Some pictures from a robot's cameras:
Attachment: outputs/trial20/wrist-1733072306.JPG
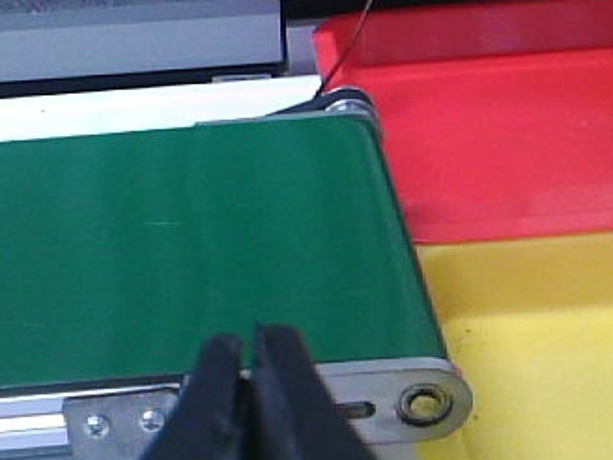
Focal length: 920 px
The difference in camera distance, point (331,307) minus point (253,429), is 7.7in.
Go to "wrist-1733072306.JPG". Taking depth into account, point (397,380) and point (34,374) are 4.1in apart.
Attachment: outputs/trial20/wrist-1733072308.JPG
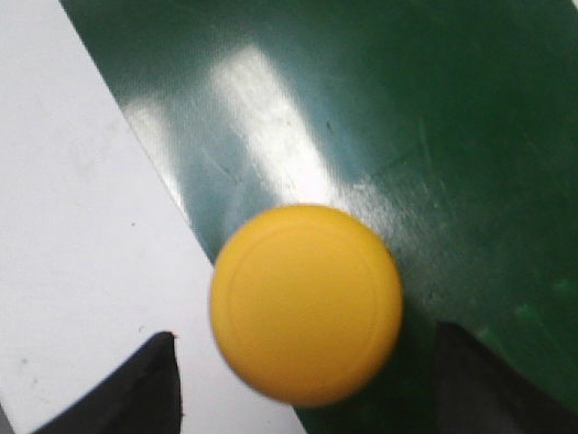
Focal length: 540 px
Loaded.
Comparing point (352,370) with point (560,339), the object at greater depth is point (560,339).
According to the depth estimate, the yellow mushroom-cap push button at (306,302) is 4.4in from the camera.
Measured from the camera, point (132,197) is 10.4in away.
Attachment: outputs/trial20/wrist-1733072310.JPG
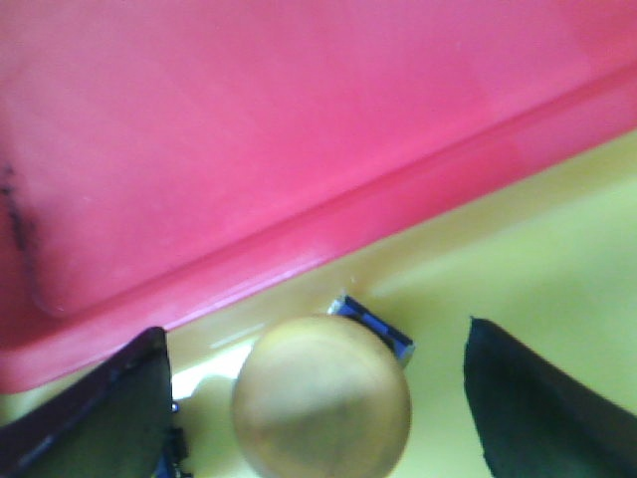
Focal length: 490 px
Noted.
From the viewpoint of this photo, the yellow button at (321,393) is 4.0in away.
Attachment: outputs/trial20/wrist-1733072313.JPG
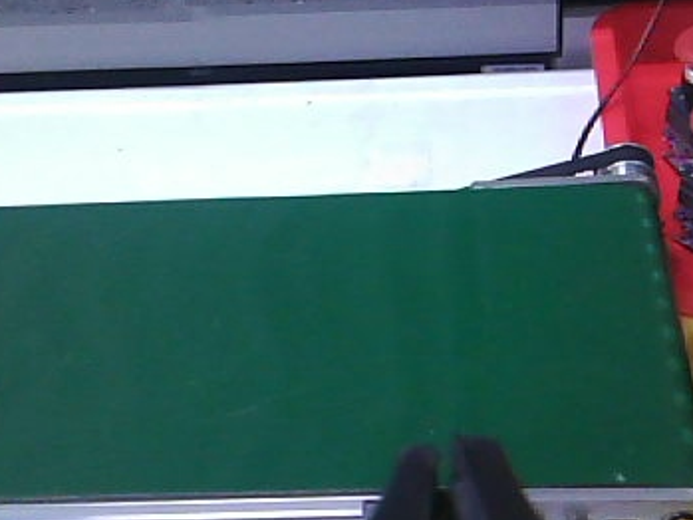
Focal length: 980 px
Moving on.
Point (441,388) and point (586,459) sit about 2.2in from each other.
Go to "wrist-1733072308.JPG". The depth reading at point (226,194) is 7.3in.
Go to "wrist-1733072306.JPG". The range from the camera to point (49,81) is 23.2in.
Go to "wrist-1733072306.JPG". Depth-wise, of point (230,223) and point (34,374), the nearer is point (34,374).
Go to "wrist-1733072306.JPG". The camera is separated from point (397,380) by 10.4in.
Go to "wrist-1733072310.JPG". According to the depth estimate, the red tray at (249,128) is 7.7in from the camera.
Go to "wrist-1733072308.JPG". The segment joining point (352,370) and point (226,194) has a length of 3.6in.
